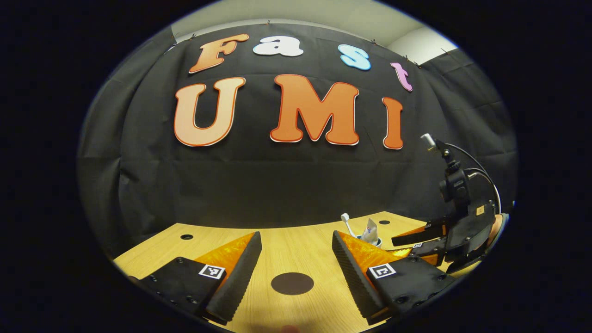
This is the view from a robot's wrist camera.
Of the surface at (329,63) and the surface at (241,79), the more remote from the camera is the surface at (329,63).
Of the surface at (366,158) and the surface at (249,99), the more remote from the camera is the surface at (366,158).
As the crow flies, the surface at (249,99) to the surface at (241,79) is 11.6 cm.
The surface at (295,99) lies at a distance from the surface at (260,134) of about 20.8 cm.
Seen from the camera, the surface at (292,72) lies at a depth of 49.9 cm.
